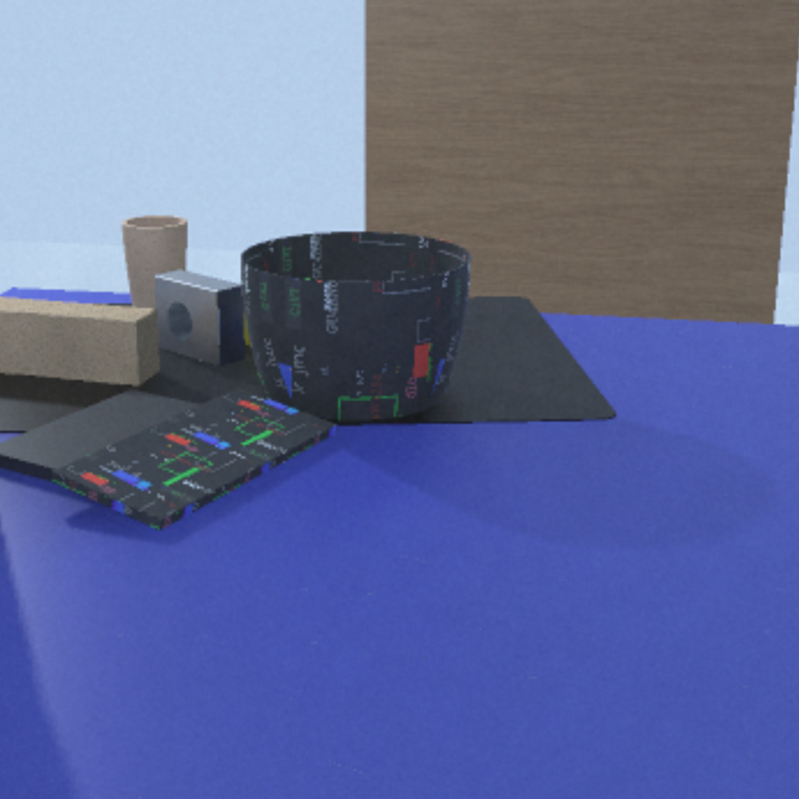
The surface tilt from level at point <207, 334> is 90°.
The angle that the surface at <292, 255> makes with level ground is 88°.
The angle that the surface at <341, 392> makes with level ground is 75°.
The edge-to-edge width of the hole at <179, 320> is 2.7cm.
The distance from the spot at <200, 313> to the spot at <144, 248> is 11.3cm.
